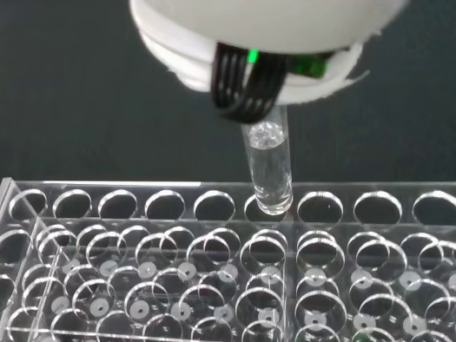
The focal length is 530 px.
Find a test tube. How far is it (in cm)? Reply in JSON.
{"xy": [266, 138], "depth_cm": 20.1}
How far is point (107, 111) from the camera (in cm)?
40.2
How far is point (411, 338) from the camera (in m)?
0.260
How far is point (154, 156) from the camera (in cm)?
36.8
